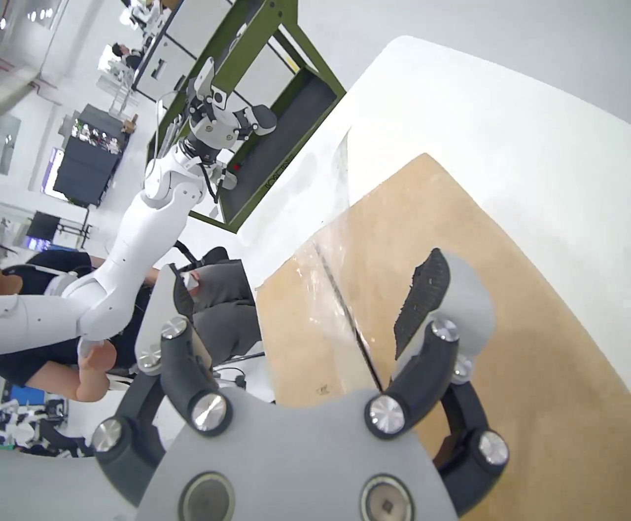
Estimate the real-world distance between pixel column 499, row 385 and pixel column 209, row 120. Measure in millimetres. I get 450 millimetres.
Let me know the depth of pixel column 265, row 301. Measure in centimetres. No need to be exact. Close to 28 centimetres.
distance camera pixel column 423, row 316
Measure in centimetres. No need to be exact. Around 8 centimetres.
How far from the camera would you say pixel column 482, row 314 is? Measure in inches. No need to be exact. 3 inches or so.
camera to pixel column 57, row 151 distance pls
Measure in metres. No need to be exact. Roughly 3.93 metres.
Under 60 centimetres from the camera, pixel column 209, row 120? yes
